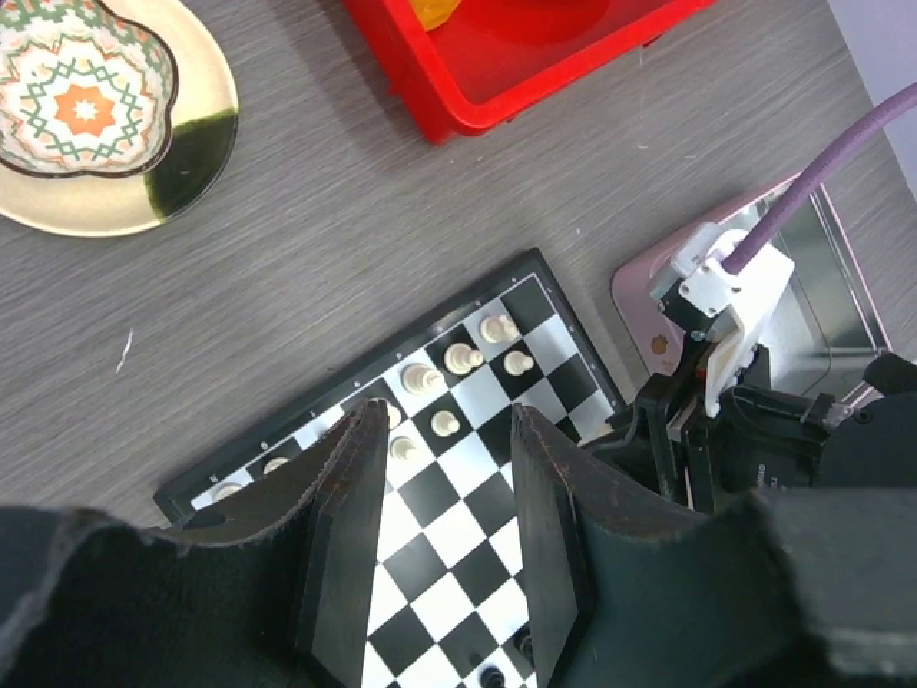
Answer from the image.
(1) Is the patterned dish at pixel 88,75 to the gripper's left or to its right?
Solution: left
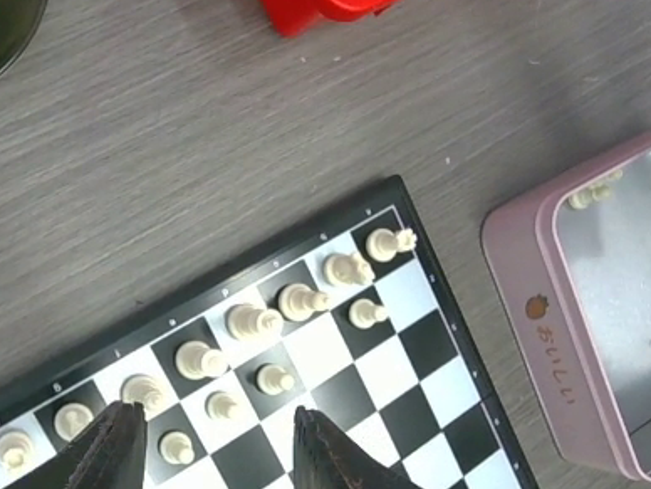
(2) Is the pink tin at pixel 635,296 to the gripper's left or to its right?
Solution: right
